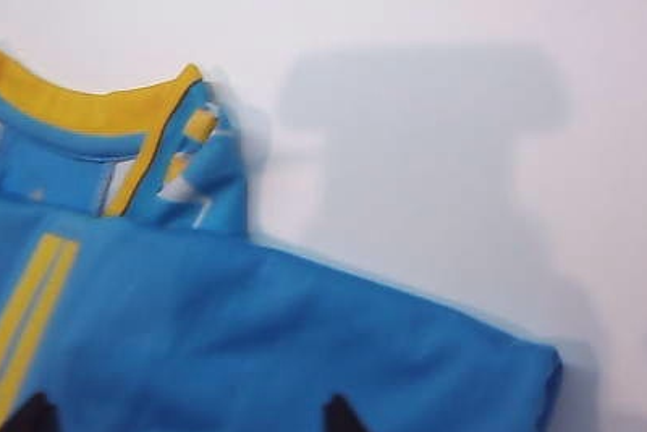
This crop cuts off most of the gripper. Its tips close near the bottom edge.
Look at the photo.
- Is it a move to the right to line the TCP up with the soccer jersey at 144,154? Write 1 for yes and 0 for no.
- 0
- distance camera the soccer jersey at 144,154
Report lengths in cm.
- 26.9 centimeters from the camera.
